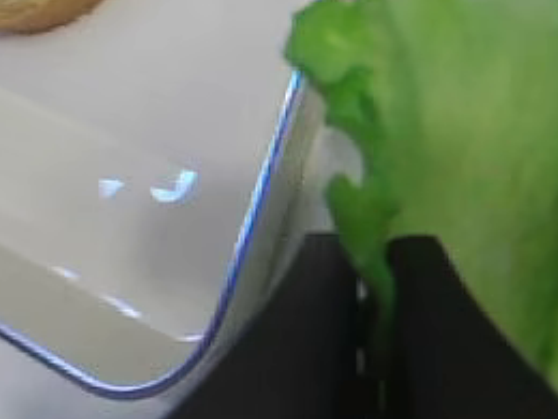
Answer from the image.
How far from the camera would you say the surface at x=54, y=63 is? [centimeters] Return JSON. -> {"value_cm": 29.0}
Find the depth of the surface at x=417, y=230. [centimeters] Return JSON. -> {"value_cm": 12.8}
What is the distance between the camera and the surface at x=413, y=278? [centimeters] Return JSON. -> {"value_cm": 10.6}
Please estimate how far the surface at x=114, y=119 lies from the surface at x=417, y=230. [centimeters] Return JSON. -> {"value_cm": 16.3}
